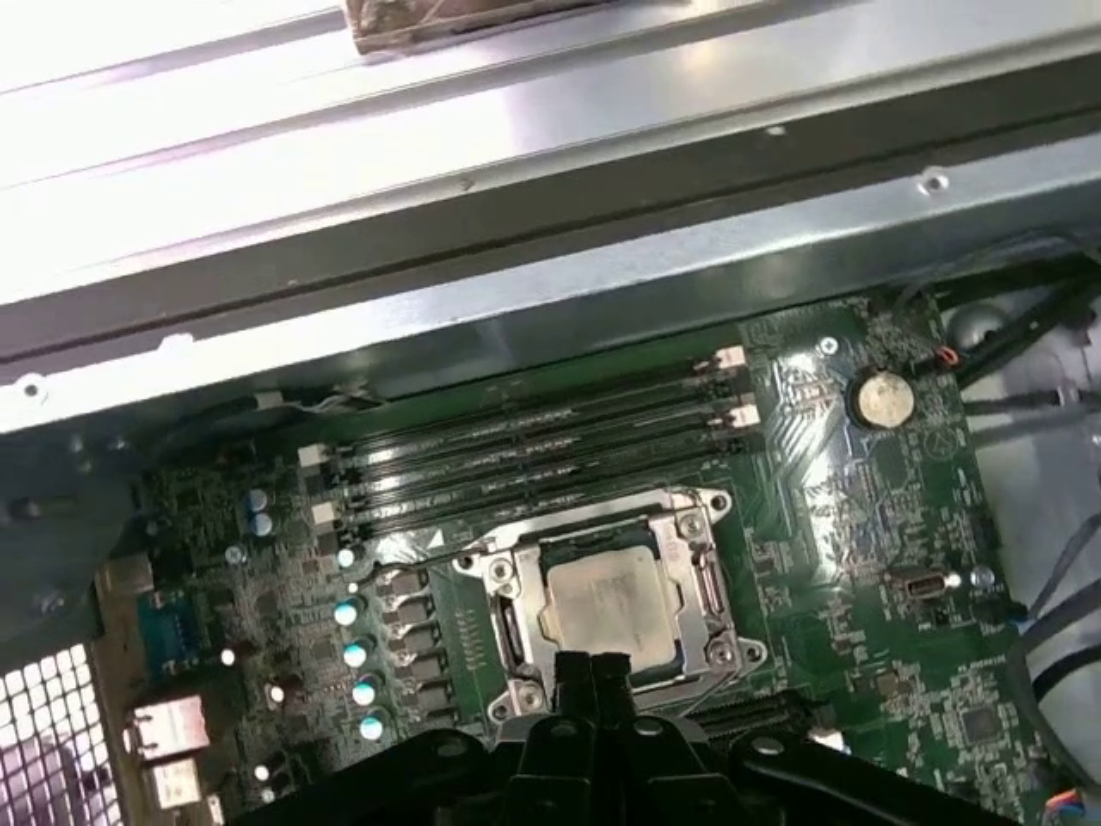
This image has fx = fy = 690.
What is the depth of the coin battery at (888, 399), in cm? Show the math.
Physical size: about 2.3 cm
Edge pixels: (845, 399), (914, 399)
Size in the image = 914 - 845 = 69 px
Distance = focal length * physical size / size in the image = 690 * 2.3 / 69 = 23.0 cm
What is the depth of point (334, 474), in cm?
23.6
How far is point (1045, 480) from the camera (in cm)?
26.1
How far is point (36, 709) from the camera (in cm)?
18.9
